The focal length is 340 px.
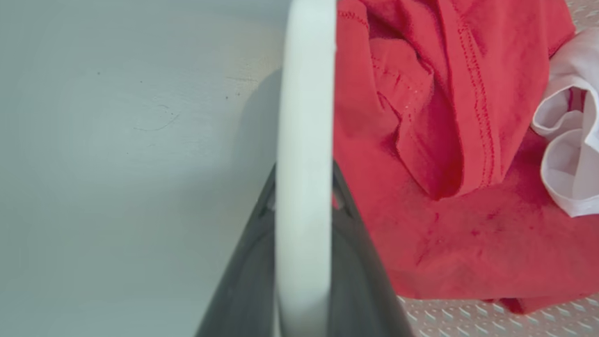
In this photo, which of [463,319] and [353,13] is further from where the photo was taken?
[463,319]

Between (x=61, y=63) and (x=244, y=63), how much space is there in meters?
0.099

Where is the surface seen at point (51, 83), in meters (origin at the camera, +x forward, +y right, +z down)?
(0.179, -0.134, -0.046)

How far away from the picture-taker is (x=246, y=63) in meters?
0.199

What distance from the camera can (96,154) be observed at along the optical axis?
187 mm

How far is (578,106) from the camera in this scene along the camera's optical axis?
18.2cm

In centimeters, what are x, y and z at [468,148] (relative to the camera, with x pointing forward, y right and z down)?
(14.9, 7.5, -0.9)

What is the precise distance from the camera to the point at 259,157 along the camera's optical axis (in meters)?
0.205

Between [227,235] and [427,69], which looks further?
[227,235]

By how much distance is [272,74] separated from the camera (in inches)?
7.97

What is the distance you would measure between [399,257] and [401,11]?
0.382 feet

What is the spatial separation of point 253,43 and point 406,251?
5.62 inches

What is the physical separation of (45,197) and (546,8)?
29.0 centimetres

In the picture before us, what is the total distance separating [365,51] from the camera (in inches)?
5.57

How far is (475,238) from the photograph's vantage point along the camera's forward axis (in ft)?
0.541

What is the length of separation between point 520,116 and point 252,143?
14.4 cm

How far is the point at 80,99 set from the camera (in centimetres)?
18.3

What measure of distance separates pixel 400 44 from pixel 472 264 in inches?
4.23

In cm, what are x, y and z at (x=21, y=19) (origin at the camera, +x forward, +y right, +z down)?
(17.5, -15.0, -8.0)

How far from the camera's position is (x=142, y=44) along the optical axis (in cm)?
18.9
